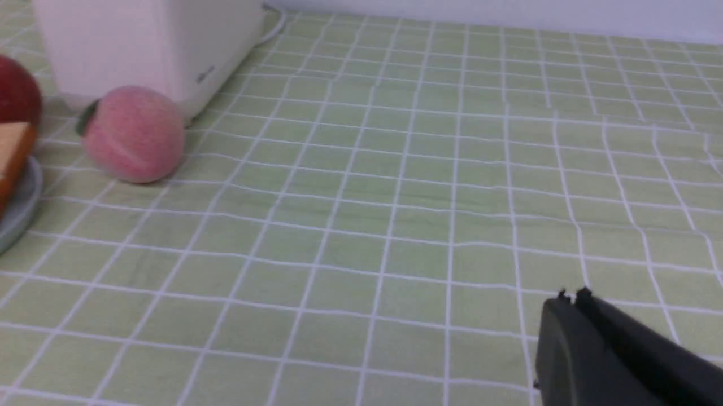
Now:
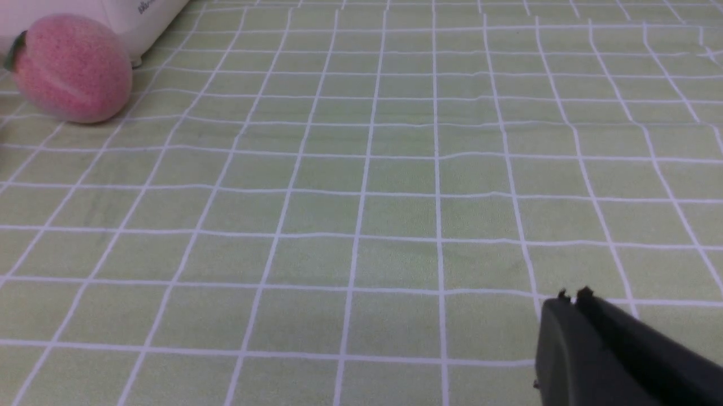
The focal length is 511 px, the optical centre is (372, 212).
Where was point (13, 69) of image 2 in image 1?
[83, 133]
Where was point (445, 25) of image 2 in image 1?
[469, 110]
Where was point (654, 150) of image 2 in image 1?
[650, 255]
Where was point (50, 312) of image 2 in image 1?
[97, 366]
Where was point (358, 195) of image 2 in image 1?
[377, 275]
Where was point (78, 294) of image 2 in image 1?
[122, 351]
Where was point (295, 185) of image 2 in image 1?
[320, 260]
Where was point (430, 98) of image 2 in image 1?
[450, 183]
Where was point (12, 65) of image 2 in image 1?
[82, 130]
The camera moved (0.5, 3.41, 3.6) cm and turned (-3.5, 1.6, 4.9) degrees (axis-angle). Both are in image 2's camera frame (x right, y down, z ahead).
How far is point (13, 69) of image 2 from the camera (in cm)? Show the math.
Same point in image 1: (83, 133)
Lens distortion: small
Without the rotation = (83, 133) rotated by (3.5, -1.6, -4.9) degrees = (54, 126)
Parallax in y = 126 - 69 = 57 px
Pixels from centre = 126 - 212 = -86 px
Depth = (focal length * move down - pixels from centre * move ahead) / parallax = (511 * 3.41 - (-86) * 3.6) / 57 = (1742.51 - (-309.6)) / 57 = 2052.11 / 57 = 36.0 cm
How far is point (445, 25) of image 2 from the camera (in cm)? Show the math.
Same point in image 1: (469, 110)
Lens distortion: small
Without the rotation = (469, 110) rotated by (3.5, -1.6, -4.9) degrees = (445, 70)
Parallax in y = 70 - 25 = 45 px
Pixels from centre = 70 - 212 = -142 px
Depth = (focal length * move down - pixels from centre * move ahead) / parallax = (511 * 3.41 - (-142) * 3.6) / 45 = (1742.51 - (-511.2)) / 45 = 2253.71 / 45 = 50.1 cm
